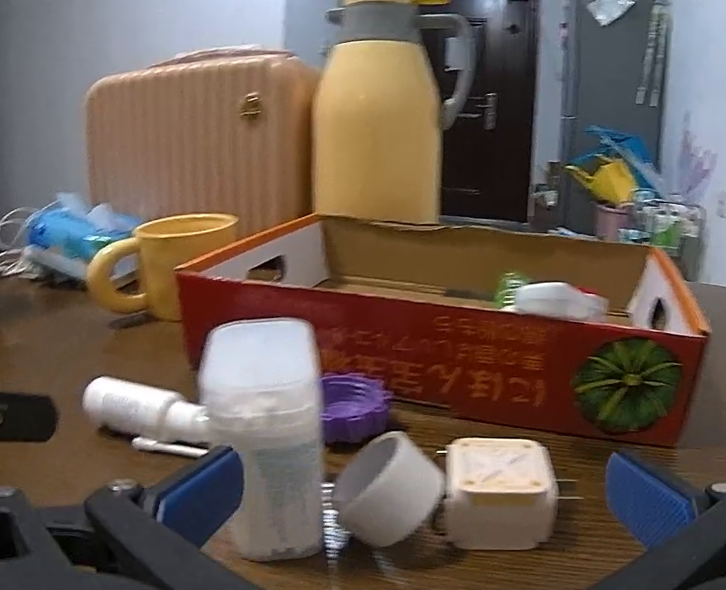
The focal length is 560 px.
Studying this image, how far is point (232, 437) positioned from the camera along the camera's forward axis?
0.18 meters

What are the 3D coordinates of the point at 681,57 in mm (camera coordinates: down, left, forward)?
(-1161, -1473, 2163)

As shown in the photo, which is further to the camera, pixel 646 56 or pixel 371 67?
pixel 646 56

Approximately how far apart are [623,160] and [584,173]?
0.851ft

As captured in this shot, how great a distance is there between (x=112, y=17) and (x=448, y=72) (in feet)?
9.17

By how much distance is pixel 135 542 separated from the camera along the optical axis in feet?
0.23

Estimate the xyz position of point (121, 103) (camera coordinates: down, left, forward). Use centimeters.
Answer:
(-23.1, 29.7, 60.2)

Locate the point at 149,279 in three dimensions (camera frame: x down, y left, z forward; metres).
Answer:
(-0.015, 0.185, 0.458)

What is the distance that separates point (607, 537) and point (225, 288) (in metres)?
0.26

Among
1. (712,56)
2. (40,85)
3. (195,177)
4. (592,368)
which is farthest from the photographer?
(40,85)

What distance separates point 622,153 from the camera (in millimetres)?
2371

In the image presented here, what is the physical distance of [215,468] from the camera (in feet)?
0.38

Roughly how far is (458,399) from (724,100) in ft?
6.16

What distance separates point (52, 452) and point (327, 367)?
0.17 m

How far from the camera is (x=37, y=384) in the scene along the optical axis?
1.150ft

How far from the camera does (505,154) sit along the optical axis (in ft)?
14.56

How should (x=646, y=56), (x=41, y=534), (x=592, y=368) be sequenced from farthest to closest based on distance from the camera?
1. (x=646, y=56)
2. (x=592, y=368)
3. (x=41, y=534)

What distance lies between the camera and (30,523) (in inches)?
2.71

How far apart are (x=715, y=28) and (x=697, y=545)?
2252 millimetres

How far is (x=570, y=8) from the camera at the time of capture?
8.520 feet

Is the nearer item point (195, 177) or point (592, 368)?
point (592, 368)

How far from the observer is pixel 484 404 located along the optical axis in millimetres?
302

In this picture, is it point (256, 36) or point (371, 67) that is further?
point (256, 36)
